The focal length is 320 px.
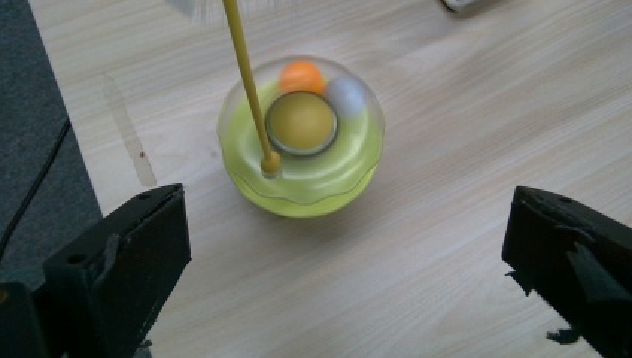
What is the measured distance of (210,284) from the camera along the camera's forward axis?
19.5cm

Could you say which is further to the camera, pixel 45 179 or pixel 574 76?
pixel 45 179

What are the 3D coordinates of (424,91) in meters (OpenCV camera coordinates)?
(0.079, -0.064, 0.238)

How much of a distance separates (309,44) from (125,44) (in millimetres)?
132

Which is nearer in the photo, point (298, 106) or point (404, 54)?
point (298, 106)

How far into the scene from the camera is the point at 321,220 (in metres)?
0.209

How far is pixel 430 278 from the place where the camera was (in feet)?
0.672

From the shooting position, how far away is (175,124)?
8.60 inches

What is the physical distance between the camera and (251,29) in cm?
24.1

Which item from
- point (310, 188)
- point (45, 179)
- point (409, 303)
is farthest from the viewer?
point (45, 179)

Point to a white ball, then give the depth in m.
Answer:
(343, 97), 0.167 m

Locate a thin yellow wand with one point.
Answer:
(246, 76)

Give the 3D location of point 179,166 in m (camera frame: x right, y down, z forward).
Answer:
(-0.089, -0.008, 0.211)

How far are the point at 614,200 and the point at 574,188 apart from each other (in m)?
0.030

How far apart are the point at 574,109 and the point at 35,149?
109.5 cm

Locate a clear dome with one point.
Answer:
(303, 142)

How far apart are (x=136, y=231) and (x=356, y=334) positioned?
162 millimetres

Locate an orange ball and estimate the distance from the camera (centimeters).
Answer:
(303, 76), 17.0 centimeters

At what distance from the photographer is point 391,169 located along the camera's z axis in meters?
0.221

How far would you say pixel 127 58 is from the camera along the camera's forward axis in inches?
8.97

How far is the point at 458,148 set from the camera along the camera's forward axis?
0.229m
